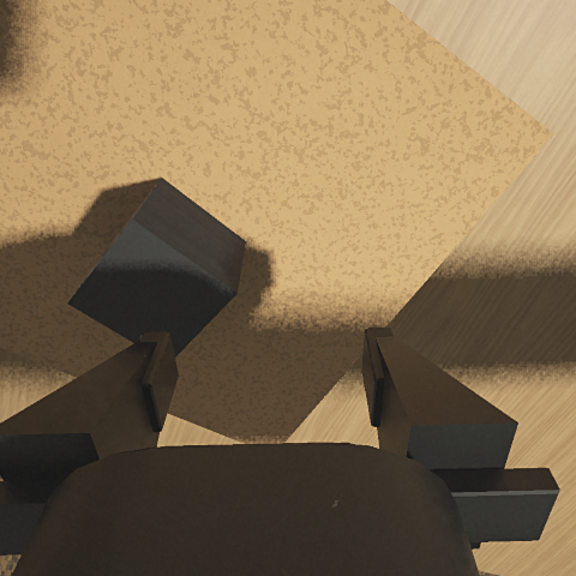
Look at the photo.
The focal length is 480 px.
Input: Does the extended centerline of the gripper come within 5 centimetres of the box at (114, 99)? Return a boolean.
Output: False
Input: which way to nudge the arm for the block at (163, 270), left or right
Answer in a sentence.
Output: Pretty sure it's left.
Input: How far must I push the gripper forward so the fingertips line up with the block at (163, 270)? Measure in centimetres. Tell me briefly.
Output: The block at (163, 270): 2.5 centimetres.
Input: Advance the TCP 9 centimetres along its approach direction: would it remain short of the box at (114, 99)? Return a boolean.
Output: False
